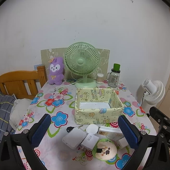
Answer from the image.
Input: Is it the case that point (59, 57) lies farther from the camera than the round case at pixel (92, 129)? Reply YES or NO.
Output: YES
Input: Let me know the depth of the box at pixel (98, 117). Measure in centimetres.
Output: Roughly 29.3 centimetres
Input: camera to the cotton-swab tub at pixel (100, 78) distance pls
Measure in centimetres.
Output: Roughly 65.8 centimetres
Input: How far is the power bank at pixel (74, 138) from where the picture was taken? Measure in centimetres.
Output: Roughly 23.5 centimetres
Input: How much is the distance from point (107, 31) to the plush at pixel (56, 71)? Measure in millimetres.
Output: Roughly 534 millimetres
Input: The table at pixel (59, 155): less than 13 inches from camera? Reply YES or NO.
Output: YES
